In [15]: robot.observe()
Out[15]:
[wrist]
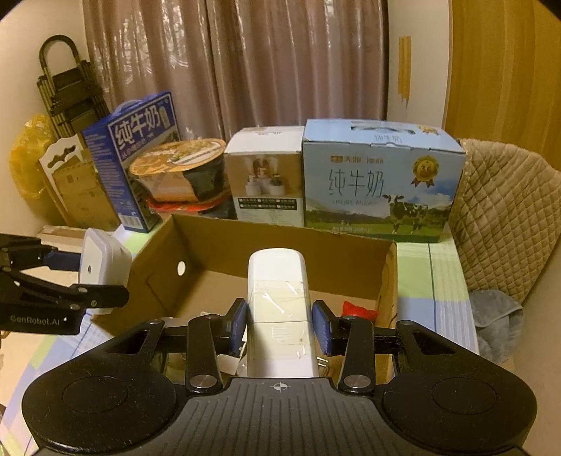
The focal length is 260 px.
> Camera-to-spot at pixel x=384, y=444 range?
36 millimetres
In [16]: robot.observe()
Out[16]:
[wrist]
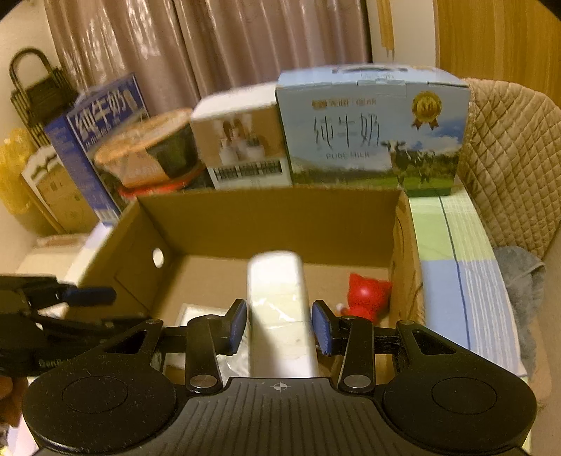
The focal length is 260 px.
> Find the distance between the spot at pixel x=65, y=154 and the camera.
356 millimetres
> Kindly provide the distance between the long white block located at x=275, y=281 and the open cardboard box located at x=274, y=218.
151 millimetres
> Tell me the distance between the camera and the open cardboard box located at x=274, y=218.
292 millimetres
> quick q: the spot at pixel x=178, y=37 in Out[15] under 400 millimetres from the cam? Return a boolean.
False
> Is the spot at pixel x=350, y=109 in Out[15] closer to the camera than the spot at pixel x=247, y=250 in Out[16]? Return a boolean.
False
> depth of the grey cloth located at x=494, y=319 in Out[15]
506 millimetres
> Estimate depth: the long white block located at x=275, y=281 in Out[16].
150 millimetres
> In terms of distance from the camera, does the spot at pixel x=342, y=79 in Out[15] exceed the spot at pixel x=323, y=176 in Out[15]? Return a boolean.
True
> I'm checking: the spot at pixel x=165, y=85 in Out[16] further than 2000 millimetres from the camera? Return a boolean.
False
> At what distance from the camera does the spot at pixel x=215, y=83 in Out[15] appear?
1182 millimetres
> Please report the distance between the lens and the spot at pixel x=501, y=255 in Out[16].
477 millimetres
